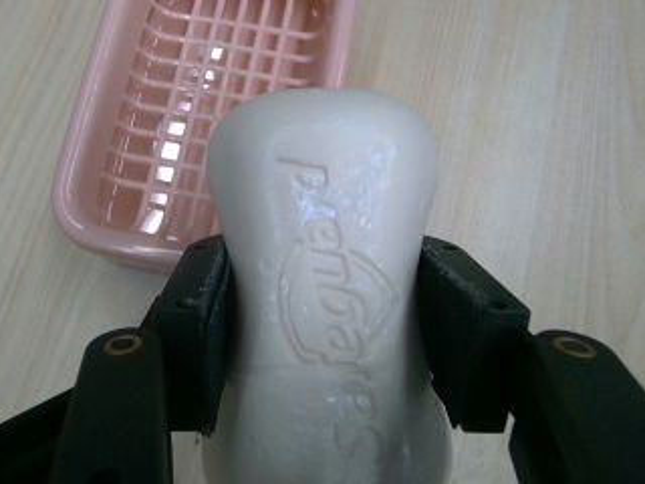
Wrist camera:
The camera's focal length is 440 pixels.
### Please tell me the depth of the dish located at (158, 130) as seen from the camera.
roughly 6.2 in

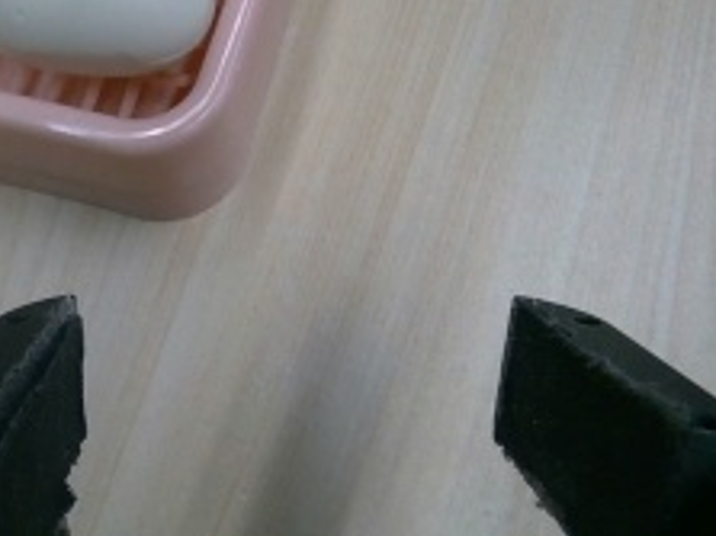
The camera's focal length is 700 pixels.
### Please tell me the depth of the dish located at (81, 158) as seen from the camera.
roughly 5.4 in

